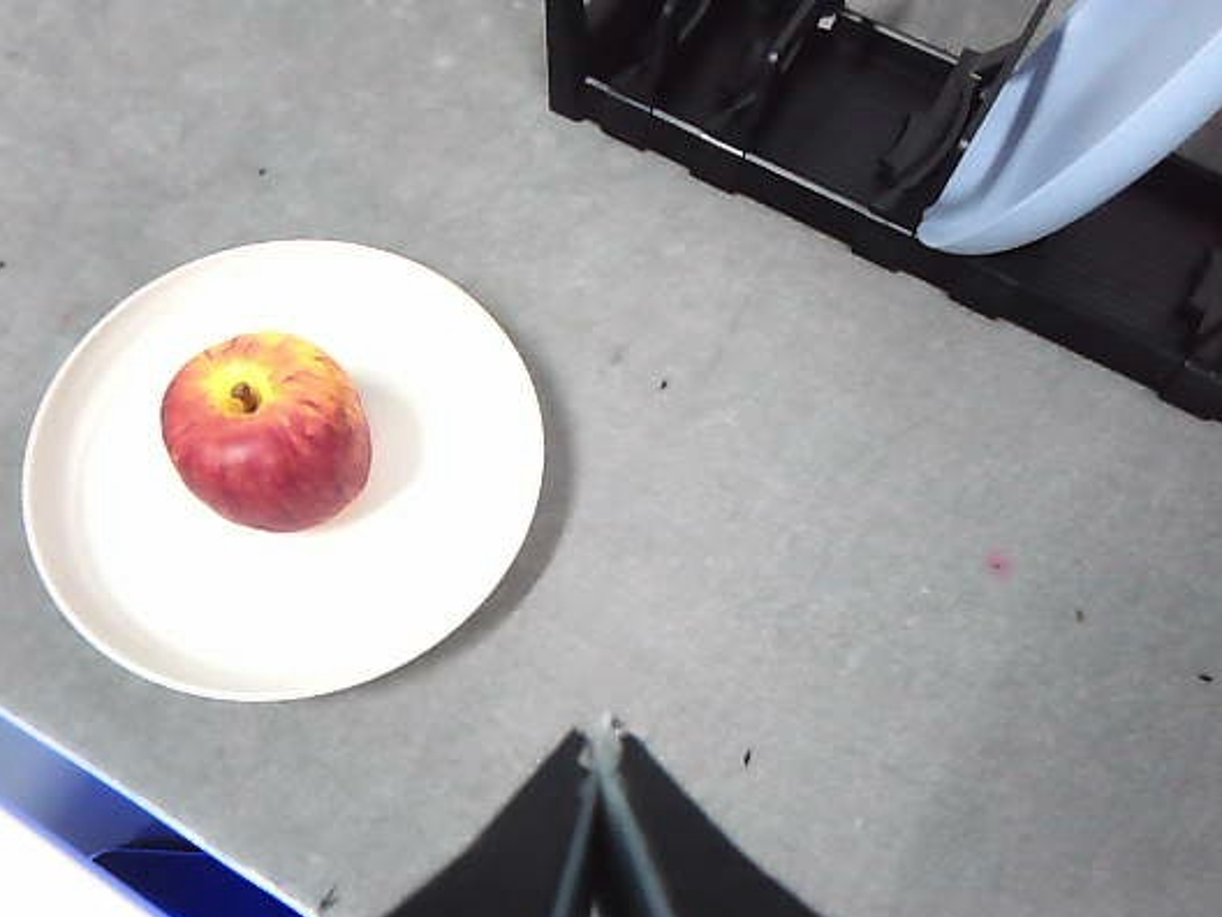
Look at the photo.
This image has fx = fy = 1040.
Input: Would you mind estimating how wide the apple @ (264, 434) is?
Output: 6.8 cm wide.
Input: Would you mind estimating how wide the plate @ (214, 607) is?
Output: 20.5 cm wide.
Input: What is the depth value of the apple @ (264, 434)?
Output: Close to 36.0 cm.
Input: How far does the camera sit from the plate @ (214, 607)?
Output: I'd estimate 41.3 cm.
